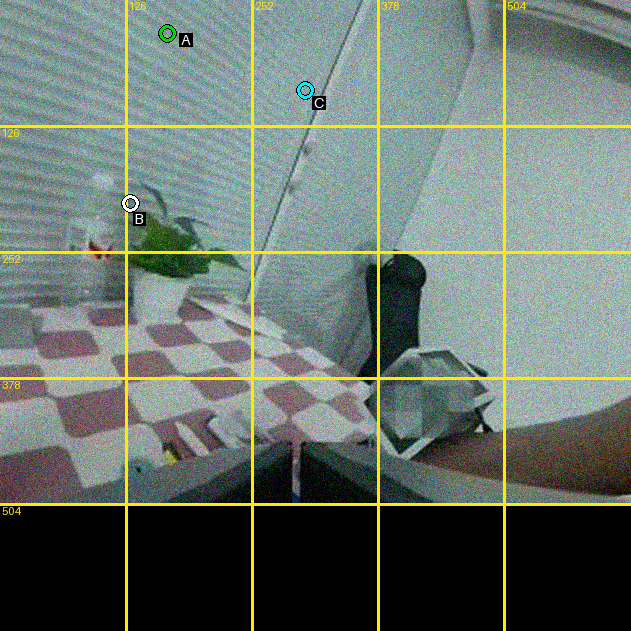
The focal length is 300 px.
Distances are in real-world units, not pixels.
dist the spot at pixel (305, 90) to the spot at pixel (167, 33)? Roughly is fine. roughly 15 inches
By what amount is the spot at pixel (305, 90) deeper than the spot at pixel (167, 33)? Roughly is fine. roughly 12 inches
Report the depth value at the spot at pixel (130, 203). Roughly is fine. roughly 20 inches
